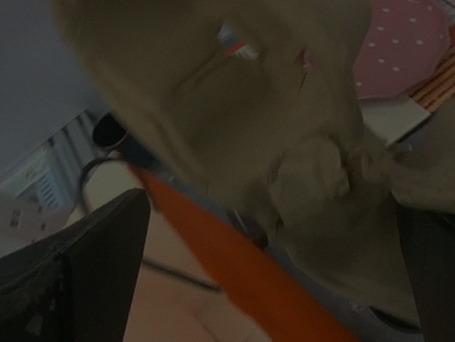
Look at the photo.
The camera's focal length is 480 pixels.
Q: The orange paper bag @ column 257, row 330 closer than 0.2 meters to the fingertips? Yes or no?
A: yes
